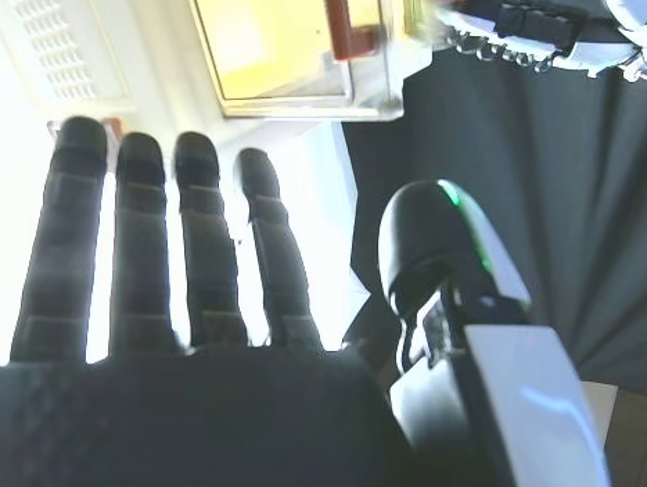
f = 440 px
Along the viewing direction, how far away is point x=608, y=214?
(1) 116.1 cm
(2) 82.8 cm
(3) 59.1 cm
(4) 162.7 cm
(2) 82.8 cm
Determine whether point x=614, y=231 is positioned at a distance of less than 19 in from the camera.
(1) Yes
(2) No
(2) No
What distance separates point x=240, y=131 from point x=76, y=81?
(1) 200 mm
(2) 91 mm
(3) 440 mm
(2) 91 mm
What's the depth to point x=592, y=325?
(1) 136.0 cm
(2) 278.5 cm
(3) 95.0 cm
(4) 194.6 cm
(3) 95.0 cm
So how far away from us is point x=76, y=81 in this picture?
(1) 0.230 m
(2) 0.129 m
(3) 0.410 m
(1) 0.230 m
